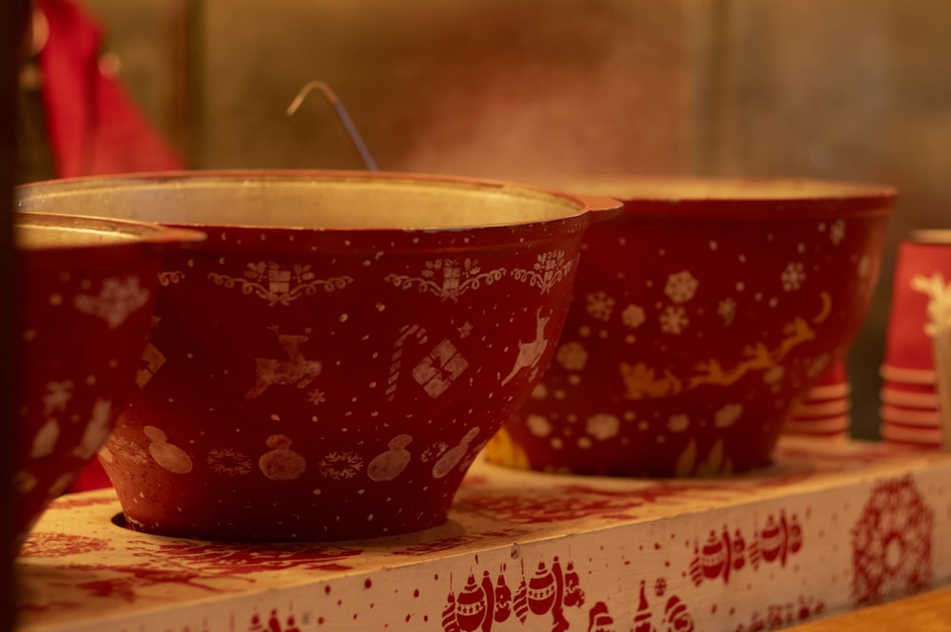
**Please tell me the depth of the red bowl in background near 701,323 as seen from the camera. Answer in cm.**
174.6 cm

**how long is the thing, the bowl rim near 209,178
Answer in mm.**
457 mm

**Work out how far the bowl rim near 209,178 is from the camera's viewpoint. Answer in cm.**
171.5 cm

